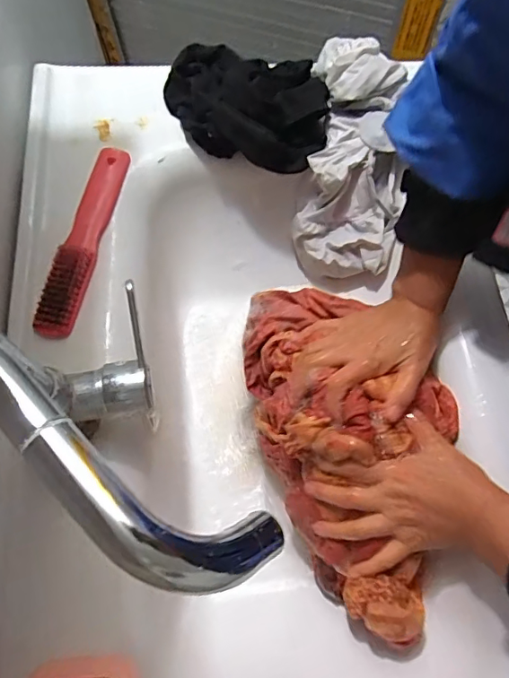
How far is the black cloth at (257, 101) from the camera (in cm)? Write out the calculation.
Opposite edges: (166, 106), (329, 107)
Physical size parallel to the image plane ≈ 17.7 cm
Apparent size = √((329 - 166)² + (107 - 106)²) = 163 px
Focal length ≈ 500 px
Distance = focal length · physical size / apparent size = 500 · 17.7 / 163 = 54.3 cm
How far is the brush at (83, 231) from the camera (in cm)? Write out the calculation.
Opposite edges: (113, 148), (47, 338)
Physical size parallel to the image plane ≈ 19.7 cm
Apparent size = √((113 - 47)² + (338 - 148)²) = 201 px
Distance = focal length · physical size / apparent size = 500 · 19.7 / 201 = 49.0 cm
